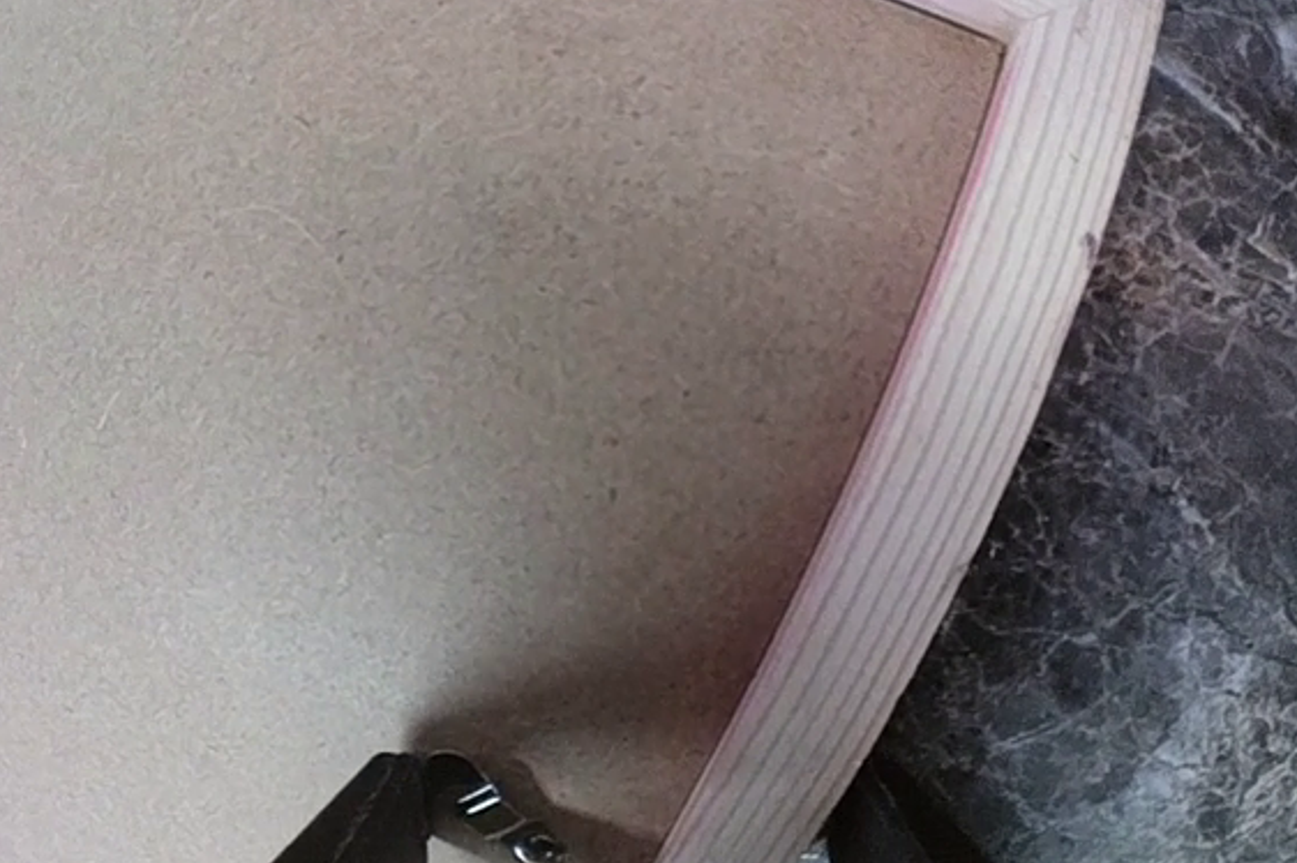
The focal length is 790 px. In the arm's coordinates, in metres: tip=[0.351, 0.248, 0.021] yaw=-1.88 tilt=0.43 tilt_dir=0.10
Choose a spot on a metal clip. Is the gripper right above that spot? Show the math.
Metal clip: pixel (460, 788)
Going straight down, the gripper lands at: (634, 782)
Error right in the image ≈ -0.025 m
Error up in the image ≈ -0.004 m
Image right, in the arm's axes = (cos(yaw), sin(yaw)) = (cos(-1.88), sin(-1.88)) = (-0.304, -0.953)
Image up, in the arm's axes = (-sin(yaw), cos(yaw)) = (0.953, -0.304)
Move = error right * image right + error up * image up = -0.025 * (-0.304, -0.953) + (-0.004) * (0.953, -0.304) = (0.004, 0.025) m
New position = tip + move = (0.351, 0.248) + (0.004, 0.025) = (0.355, 0.273) m
Distance to move = sqrt(0.004^2 + 0.025^2) = 0.025 m
Lined up (within 0.02 m)? 0.025 >= 0.02, so no
